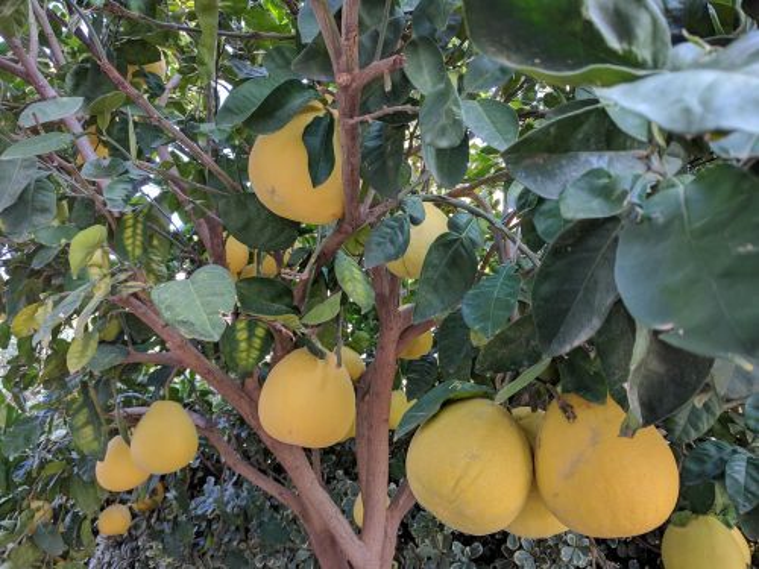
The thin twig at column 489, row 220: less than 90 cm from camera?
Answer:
no
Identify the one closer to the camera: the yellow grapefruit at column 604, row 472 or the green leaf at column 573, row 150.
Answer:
the green leaf
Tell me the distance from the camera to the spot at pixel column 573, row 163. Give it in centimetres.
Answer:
82.6 cm
